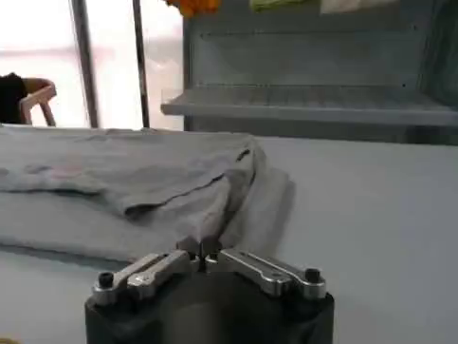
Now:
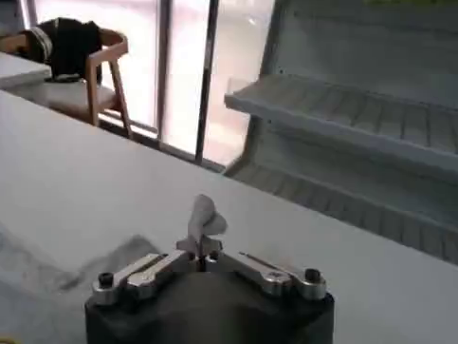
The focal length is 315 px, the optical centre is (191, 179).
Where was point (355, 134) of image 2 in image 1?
[272, 111]
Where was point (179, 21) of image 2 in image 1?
[100, 59]
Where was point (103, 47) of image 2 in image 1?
[28, 94]
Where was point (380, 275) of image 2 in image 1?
[312, 153]
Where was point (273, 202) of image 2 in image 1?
[229, 138]
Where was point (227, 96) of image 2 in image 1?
[163, 105]
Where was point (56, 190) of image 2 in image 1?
[58, 159]
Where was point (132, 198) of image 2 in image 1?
[123, 152]
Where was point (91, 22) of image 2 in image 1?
[12, 74]
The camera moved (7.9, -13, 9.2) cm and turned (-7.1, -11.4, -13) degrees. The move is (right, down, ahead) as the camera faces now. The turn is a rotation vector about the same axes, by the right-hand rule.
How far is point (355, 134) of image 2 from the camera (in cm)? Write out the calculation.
In image 1: (272, 111)
Lens distortion: small
Without the rotation = (272, 111) rotated by (7.1, 11.4, 13) degrees = (367, 92)
Disparity in y = 92 - 134 = -42 px
Pixels from centre = 92 - 179 = -87 px
Depth = (focal length * move down - pixels from centre * move ahead) / disparity = (315 * (-13) - (-87) * 9.2) / (-42) = (-4095 - (-800.4)) / (-42) = -3294.6 / (-42) = 78.4 cm
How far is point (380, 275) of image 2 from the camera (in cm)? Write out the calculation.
In image 1: (312, 153)
Lens distortion: small
Without the rotation = (312, 153) rotated by (7.1, 11.4, 13) degrees = (401, 148)
Disparity in y = 148 - 275 = -127 px
Pixels from centre = 148 - 179 = -31 px
Depth = (focal length * move down - pixels from centre * move ahead) / disparity = (315 * (-13) - (-31) * 9.2) / (-127) = (-4095 - (-285.2)) / (-127) = -3809.8 / (-127) = 30.0 cm
